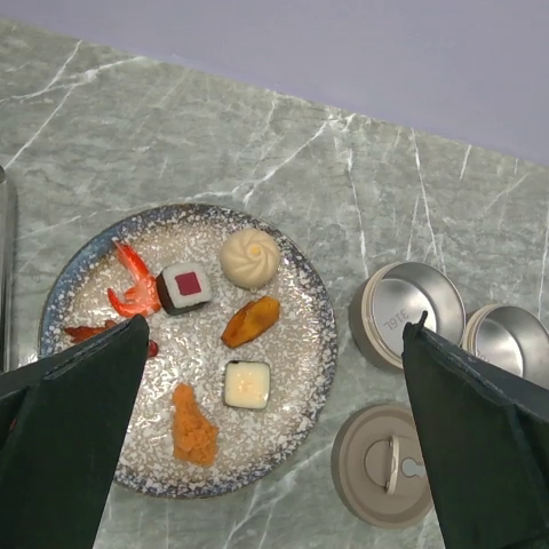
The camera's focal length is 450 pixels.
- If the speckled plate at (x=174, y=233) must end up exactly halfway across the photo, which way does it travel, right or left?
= right
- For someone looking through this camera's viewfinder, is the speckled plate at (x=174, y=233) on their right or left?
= left
